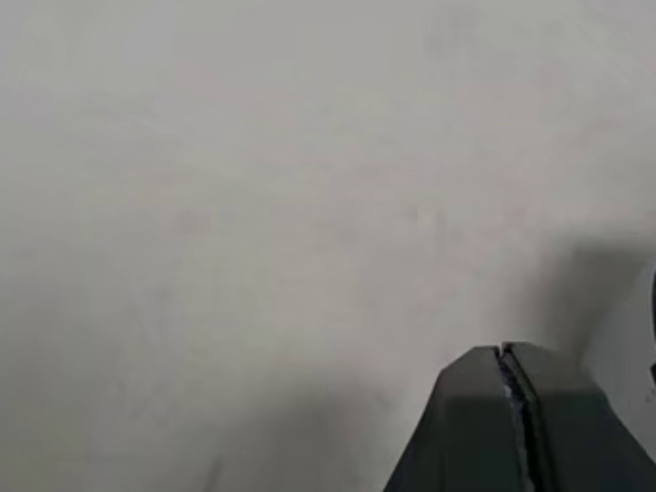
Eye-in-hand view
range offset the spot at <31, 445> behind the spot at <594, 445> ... 0.053 meters
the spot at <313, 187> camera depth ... 0.170 meters
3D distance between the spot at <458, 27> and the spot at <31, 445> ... 0.166 meters
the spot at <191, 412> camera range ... 0.129 meters
